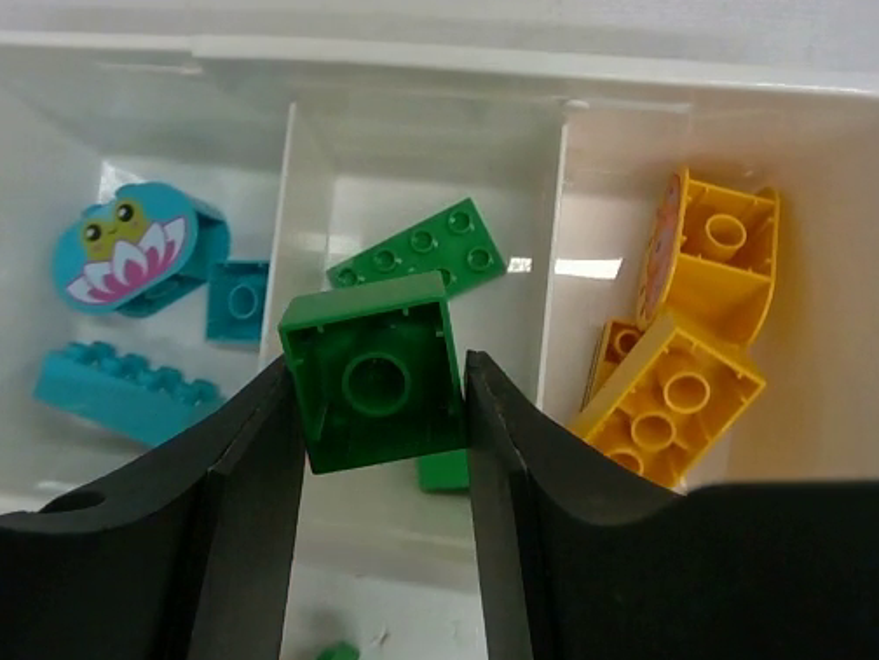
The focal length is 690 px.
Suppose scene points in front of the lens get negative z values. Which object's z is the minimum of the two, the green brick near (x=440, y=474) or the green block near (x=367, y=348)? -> the green brick
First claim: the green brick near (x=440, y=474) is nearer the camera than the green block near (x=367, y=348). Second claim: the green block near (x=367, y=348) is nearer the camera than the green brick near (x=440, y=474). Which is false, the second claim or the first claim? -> the first claim
